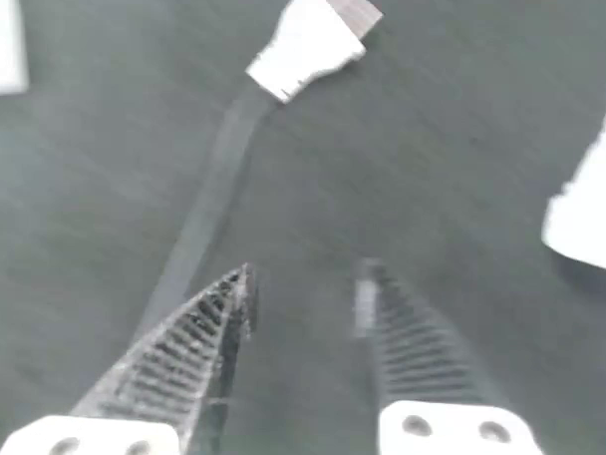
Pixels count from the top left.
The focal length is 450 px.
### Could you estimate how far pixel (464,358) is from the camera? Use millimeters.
I'd estimate 91 mm.

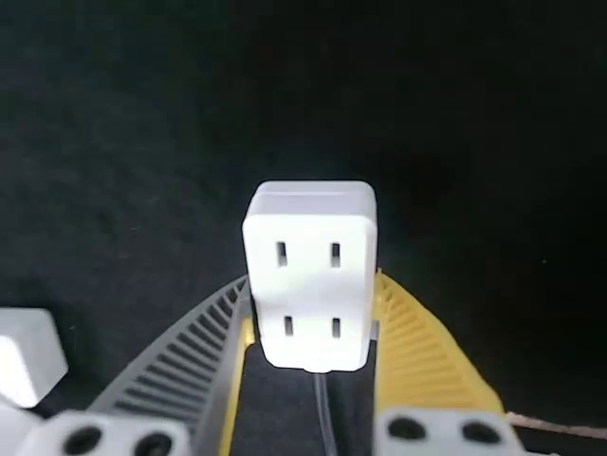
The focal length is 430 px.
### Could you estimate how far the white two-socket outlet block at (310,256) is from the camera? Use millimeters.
I'd estimate 107 mm.

